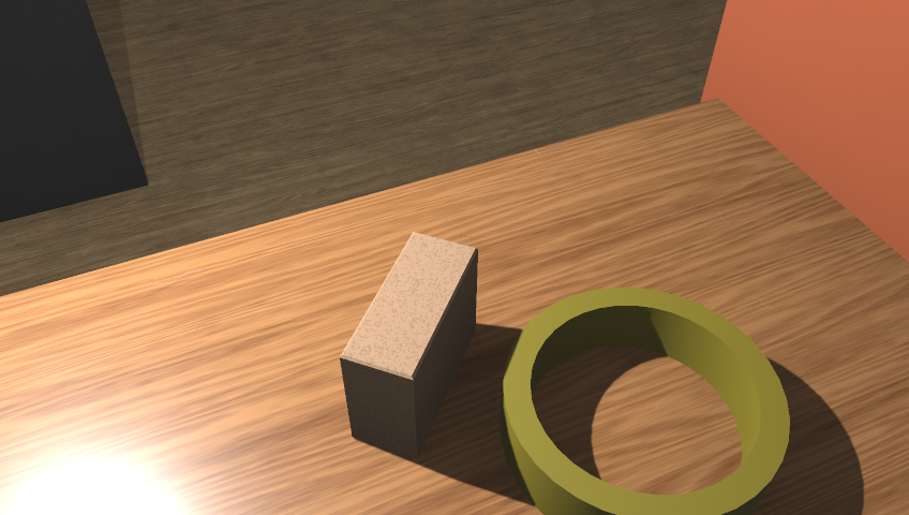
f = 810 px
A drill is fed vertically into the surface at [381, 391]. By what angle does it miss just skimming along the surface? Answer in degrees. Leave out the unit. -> 0
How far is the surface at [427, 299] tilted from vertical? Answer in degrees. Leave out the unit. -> 90
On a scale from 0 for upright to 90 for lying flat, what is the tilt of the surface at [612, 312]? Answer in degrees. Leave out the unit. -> 0
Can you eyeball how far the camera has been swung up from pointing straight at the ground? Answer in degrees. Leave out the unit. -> 45
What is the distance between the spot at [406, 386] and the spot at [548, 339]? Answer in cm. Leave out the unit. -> 6.2
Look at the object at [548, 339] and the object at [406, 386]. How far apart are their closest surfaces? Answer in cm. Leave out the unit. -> 2.0
